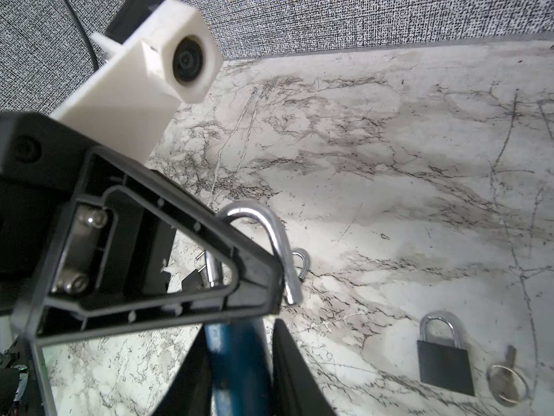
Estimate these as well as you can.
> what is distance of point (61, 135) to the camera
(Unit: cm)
approx. 6.7cm
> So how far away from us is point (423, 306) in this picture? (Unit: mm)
approx. 233mm
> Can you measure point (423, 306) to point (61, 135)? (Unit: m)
approx. 0.281m
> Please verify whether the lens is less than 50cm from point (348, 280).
yep
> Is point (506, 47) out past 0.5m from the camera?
nope
